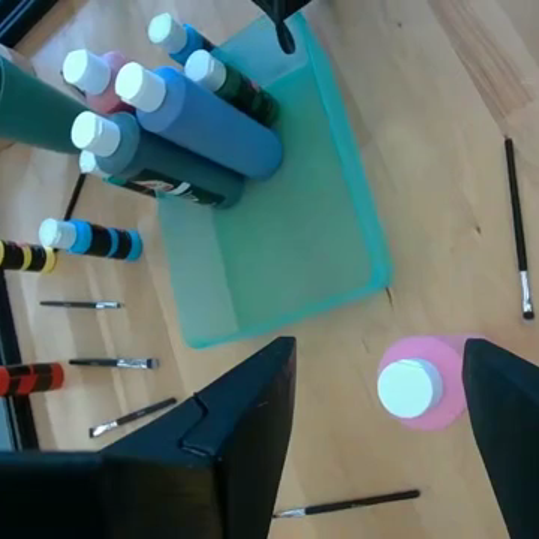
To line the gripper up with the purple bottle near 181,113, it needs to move 12.2 cm to the left.
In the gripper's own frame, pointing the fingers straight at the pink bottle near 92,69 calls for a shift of 19.2 cm to the left and 7.7 cm up.
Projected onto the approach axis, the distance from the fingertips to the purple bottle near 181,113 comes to 27.5 cm.
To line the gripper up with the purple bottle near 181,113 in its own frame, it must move 4.6 cm up.
